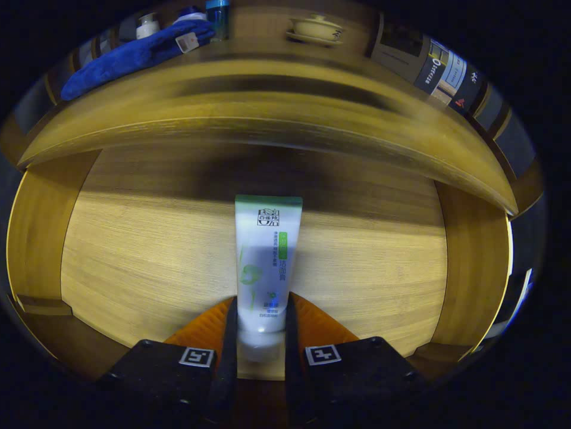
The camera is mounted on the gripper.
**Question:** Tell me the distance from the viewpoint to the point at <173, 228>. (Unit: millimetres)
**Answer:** 142 mm, roughly.

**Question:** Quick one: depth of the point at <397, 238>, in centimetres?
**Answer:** The point at <397, 238> sits about 16.4 cm away.

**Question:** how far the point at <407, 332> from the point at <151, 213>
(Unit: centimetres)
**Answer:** I'd say 31.0 cm.

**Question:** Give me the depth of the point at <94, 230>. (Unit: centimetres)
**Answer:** Close to 12.9 cm.

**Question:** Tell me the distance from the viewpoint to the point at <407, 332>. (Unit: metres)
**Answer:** Maybe 0.154 m.

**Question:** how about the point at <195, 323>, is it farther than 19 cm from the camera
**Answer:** no

